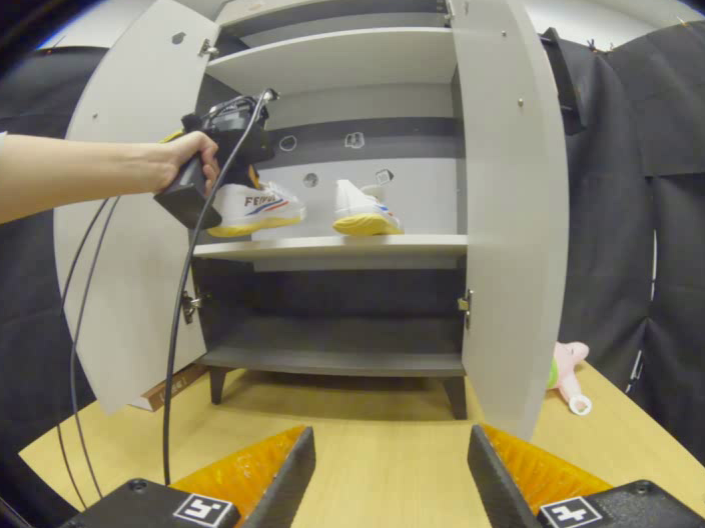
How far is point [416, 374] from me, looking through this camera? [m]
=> 0.438 m from the camera.
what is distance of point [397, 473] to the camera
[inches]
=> Approximately 13.4 in.
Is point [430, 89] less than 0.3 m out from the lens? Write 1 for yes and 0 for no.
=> 0
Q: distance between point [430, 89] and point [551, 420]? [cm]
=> It's about 85.2 cm.
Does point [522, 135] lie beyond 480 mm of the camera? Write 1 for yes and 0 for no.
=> 0
